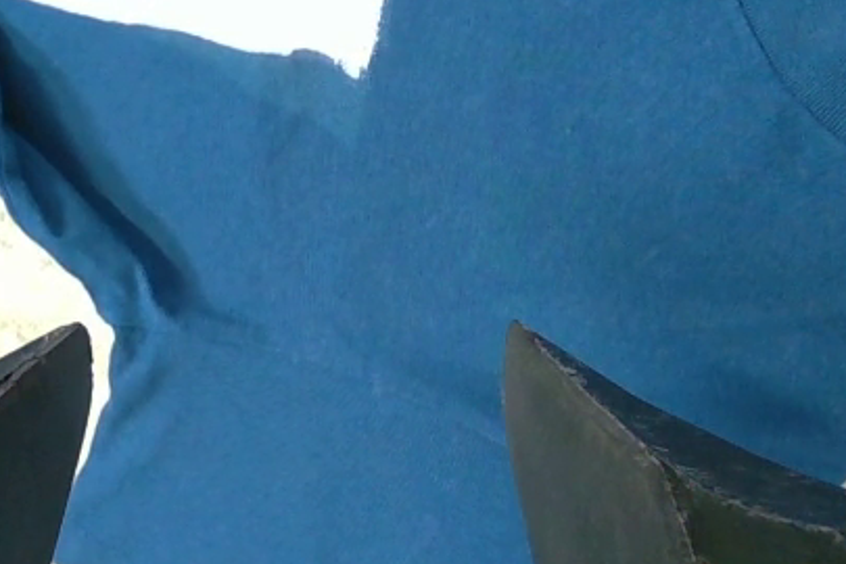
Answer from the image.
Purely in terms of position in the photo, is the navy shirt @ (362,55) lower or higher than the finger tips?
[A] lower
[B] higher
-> [B]
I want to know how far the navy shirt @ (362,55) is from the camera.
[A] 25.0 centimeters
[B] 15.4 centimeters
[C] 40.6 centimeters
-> [A]
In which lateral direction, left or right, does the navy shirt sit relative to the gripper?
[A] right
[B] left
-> [A]
